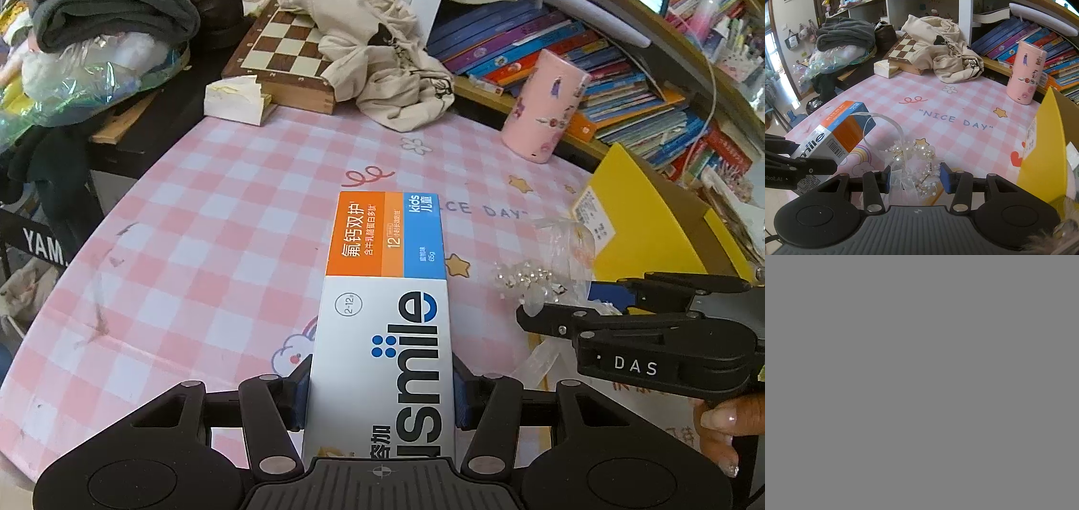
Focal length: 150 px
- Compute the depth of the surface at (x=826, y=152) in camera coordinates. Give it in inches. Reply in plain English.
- The z-distance from the camera to the surface at (x=826, y=152) is 5.8 in.
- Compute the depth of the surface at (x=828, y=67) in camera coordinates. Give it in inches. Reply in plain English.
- The z-distance from the camera to the surface at (x=828, y=67) is 14.3 in.
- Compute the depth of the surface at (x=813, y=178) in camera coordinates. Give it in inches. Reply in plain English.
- The z-distance from the camera to the surface at (x=813, y=178) is 5.2 in.
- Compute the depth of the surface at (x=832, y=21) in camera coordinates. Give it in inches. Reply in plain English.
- The z-distance from the camera to the surface at (x=832, y=21) is 14.1 in.
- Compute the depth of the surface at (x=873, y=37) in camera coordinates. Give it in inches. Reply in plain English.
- The z-distance from the camera to the surface at (x=873, y=37) is 16.8 in.
